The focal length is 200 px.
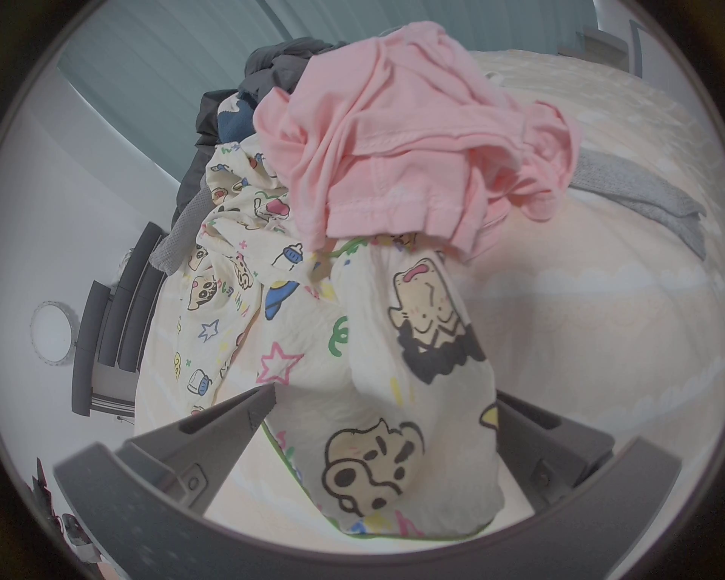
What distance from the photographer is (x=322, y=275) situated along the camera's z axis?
118 mm

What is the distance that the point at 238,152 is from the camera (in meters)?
0.147

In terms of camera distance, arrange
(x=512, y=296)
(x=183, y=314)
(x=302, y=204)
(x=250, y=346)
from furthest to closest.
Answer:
(x=183, y=314) → (x=250, y=346) → (x=302, y=204) → (x=512, y=296)

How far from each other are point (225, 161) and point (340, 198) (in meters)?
0.158

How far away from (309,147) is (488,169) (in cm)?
10.3

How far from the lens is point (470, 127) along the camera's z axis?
69mm

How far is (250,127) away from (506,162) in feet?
0.867

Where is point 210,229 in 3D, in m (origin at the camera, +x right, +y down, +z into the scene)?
(-0.157, -0.062, 0.167)

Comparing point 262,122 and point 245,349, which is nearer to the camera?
point 262,122

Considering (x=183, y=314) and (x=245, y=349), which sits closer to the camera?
(x=245, y=349)

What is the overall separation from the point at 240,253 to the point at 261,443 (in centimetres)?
15.7

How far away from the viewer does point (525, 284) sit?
86 mm

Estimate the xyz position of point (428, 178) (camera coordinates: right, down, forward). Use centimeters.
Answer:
(3.1, -5.3, 8.3)

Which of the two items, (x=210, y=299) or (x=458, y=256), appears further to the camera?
(x=210, y=299)

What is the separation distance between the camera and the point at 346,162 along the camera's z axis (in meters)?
0.094

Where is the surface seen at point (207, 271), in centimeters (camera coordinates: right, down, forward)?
(-18.4, -2.2, 19.5)

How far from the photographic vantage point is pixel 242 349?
5.90 inches

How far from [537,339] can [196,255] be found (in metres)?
0.323

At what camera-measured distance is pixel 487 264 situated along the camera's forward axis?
99 millimetres

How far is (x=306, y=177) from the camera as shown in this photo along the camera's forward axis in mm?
104

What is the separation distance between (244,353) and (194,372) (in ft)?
0.229

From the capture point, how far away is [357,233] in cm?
9.7

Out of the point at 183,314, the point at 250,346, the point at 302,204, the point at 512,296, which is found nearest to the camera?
the point at 512,296
